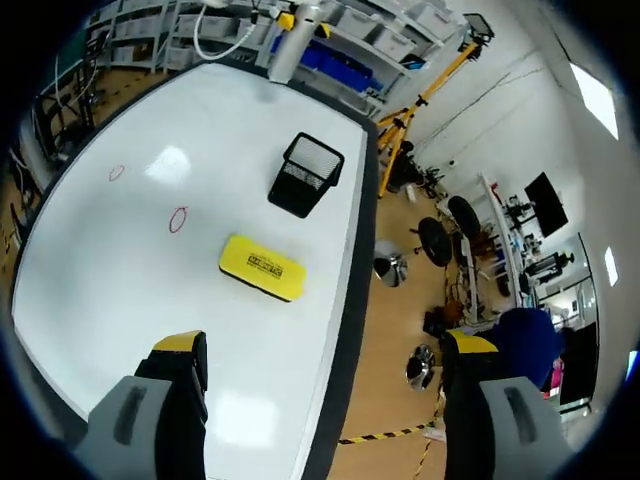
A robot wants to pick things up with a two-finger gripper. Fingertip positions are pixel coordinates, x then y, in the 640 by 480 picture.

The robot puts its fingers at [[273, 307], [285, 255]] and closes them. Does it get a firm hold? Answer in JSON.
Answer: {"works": true}

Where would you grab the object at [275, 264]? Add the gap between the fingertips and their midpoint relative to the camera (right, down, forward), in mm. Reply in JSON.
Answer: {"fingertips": [[238, 294], [266, 244]], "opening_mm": 81, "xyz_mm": [-95, 31, 265]}

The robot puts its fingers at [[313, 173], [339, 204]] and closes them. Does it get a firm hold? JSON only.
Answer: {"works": true}

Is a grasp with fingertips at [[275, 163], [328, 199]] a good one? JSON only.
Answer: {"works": true}

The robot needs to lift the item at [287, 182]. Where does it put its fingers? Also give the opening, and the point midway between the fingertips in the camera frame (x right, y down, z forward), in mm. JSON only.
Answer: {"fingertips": [[273, 166], [330, 195]], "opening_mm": 90, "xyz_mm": [-31, -88, 281]}

